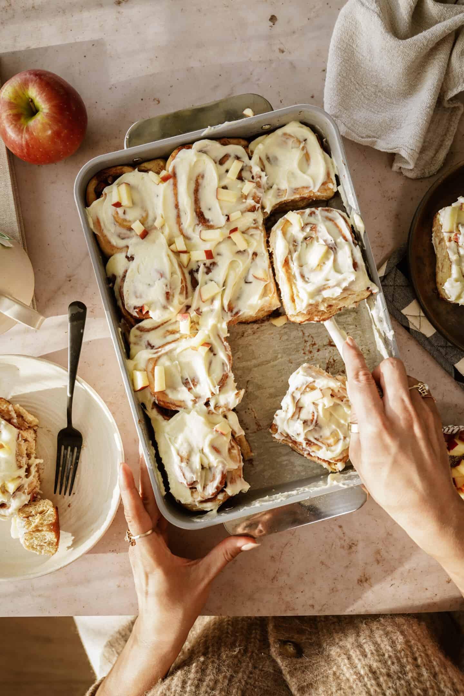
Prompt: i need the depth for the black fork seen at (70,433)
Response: about 0.578 meters

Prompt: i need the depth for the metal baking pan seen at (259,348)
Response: about 0.585 meters

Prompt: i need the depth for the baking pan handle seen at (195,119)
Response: about 0.567 meters

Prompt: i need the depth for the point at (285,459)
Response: about 0.578 meters

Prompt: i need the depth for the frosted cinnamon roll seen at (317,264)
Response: about 0.536 meters

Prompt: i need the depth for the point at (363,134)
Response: about 0.581 meters

